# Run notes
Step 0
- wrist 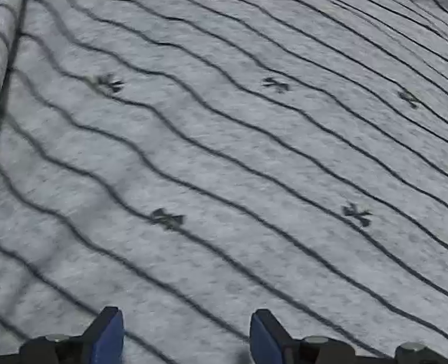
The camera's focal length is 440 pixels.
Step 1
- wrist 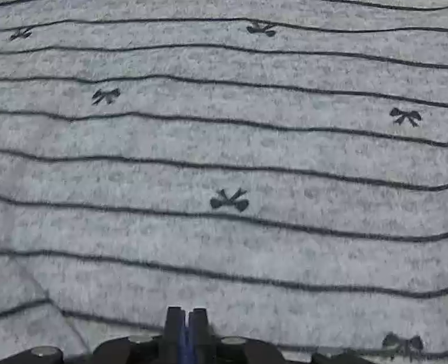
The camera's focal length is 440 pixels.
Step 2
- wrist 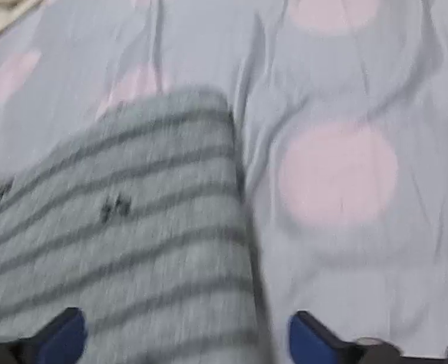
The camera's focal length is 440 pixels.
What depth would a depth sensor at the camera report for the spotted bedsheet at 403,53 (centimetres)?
29.6 centimeters
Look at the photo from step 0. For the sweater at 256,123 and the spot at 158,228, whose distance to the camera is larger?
the sweater at 256,123
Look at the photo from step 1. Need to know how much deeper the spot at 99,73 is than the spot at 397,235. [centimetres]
6.3 centimeters
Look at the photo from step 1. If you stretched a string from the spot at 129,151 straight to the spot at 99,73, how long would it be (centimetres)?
6.2 centimeters
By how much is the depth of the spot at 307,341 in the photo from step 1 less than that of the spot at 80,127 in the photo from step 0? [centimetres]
5.6 centimeters
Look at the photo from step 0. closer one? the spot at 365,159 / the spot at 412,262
the spot at 412,262
